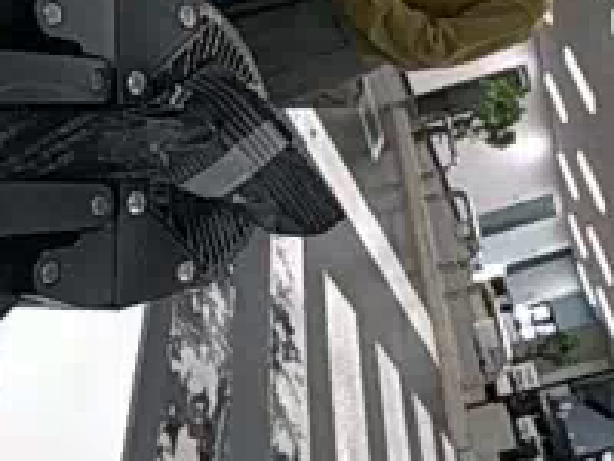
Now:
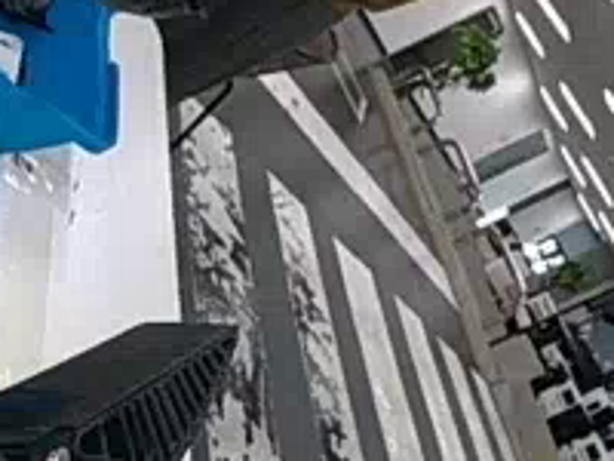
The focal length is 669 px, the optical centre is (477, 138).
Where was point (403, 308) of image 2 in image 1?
[382, 357]
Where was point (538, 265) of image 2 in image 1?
[527, 331]
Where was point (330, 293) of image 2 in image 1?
[310, 332]
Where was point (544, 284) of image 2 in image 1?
[530, 351]
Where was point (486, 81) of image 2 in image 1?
[506, 138]
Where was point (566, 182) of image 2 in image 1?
[568, 250]
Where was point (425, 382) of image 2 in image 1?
[391, 441]
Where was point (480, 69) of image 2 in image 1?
[502, 125]
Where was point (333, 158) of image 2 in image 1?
[340, 192]
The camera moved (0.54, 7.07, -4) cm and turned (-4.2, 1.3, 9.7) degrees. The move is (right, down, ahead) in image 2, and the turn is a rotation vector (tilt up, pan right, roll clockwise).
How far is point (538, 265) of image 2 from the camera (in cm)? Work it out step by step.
In image 1: (527, 331)
Lens distortion: small
With the camera's turn undone = (527, 331) rotated by (4.2, -1.3, -9.7) degrees = (538, 269)
Shift in y = 269 - 265 = 4 px, too small to triangulate
Estimated depth ≈ 824.5 cm
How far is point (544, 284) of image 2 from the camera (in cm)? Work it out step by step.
In image 1: (530, 351)
Lens distortion: small
With the camera's turn undone = (530, 351) rotated by (4.2, -1.3, -9.7) degrees = (544, 288)
Shift in y = 288 - 284 = 4 px, too small to triangulate
Estimated depth ≈ 823.4 cm
